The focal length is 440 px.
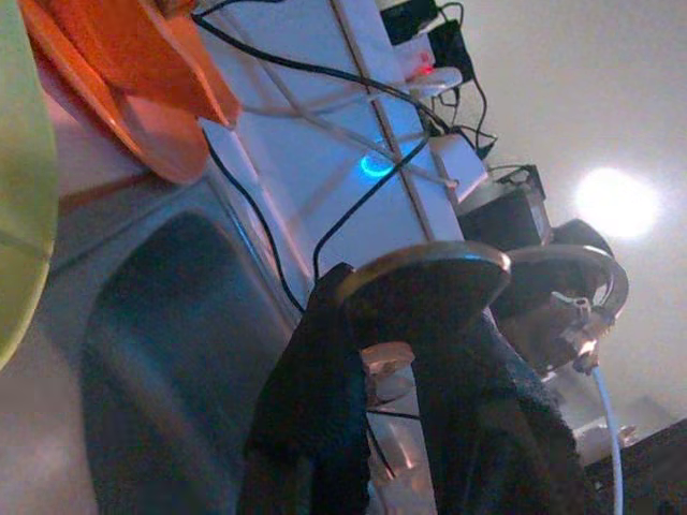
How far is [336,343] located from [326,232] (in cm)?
45.9

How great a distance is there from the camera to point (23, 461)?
0.10 meters

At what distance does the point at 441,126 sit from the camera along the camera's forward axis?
517mm

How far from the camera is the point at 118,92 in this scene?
253 mm

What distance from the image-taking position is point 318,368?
2.62 inches

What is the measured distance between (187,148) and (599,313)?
342mm

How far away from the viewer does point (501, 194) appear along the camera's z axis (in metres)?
0.67

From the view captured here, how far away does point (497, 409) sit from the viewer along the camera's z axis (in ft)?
0.20

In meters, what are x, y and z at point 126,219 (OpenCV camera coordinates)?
(-0.099, -0.018, 0.197)

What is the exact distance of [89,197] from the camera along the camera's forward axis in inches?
6.85

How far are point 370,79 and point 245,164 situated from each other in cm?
16.5

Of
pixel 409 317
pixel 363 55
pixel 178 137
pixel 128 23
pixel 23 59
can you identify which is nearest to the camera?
pixel 409 317

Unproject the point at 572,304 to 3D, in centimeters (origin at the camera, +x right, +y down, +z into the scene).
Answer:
(18.6, 3.8, 35.2)

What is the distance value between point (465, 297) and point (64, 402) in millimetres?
113

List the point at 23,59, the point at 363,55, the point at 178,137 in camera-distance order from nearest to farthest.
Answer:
the point at 23,59
the point at 178,137
the point at 363,55

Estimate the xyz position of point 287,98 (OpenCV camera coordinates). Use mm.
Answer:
(-62, -173, 467)

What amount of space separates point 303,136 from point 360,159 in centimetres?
6.9

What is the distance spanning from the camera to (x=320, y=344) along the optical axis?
69mm

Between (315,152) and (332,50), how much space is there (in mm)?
107

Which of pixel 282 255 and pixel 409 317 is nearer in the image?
pixel 409 317

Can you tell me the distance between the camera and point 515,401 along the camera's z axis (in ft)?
0.20

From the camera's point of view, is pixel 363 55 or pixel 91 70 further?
pixel 363 55

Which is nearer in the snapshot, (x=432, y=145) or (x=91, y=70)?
(x=91, y=70)
